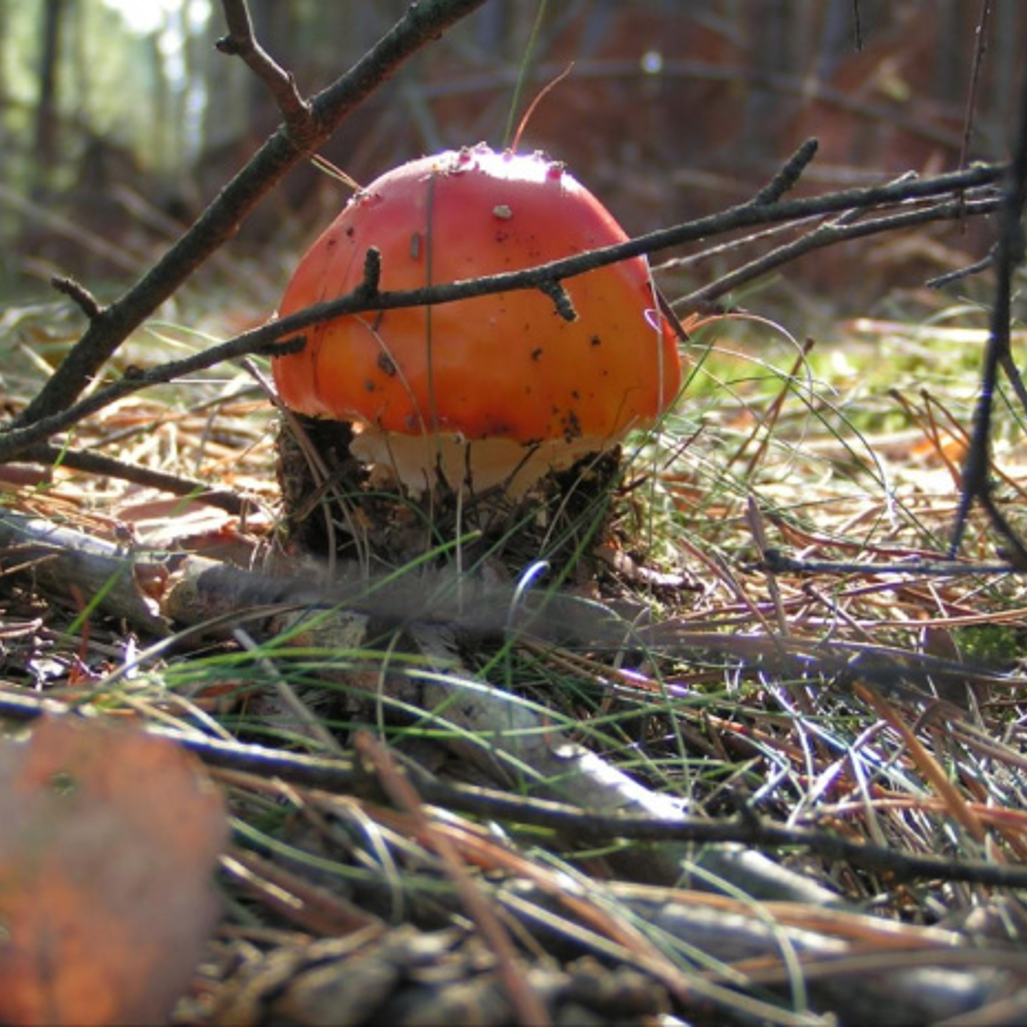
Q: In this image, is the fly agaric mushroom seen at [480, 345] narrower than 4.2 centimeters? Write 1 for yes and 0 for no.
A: 0
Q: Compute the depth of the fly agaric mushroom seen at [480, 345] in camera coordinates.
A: Around 26.3 centimeters
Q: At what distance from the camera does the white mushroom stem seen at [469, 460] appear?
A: Around 28.7 centimeters
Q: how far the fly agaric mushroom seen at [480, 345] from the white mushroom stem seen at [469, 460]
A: Around 2.9 centimeters
